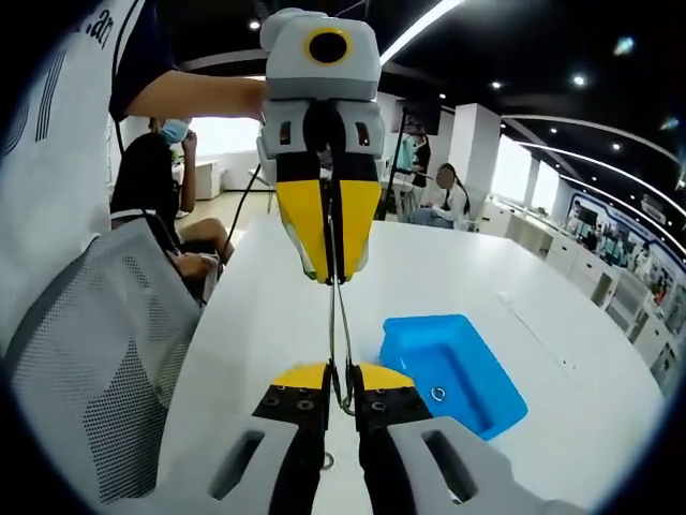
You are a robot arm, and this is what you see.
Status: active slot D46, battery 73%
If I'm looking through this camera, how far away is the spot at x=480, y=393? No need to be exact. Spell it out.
two hundred one millimetres
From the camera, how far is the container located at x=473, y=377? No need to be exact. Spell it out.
two hundred twenty-two millimetres
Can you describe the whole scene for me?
A white table stands in a bright room with a dark ceiling and strips of lights, and a blue tray sits on it. In front, two grippers with yellow and black parts come together around a thin metal tool. A mesh-backed chair is on the left, and a few people are around the room, including one seated in dark clothes and a face mask.
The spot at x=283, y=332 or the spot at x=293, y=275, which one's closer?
the spot at x=283, y=332
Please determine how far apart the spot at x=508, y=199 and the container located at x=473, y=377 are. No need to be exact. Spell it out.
five thousand five hundred nineteen millimetres
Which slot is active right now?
The active slot is D46.
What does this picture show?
Two grippers with yellow and black parts meet over a white table around a thin metal tool, with a blue tray nearby and people in the background.
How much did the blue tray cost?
I can't tell from the photo.
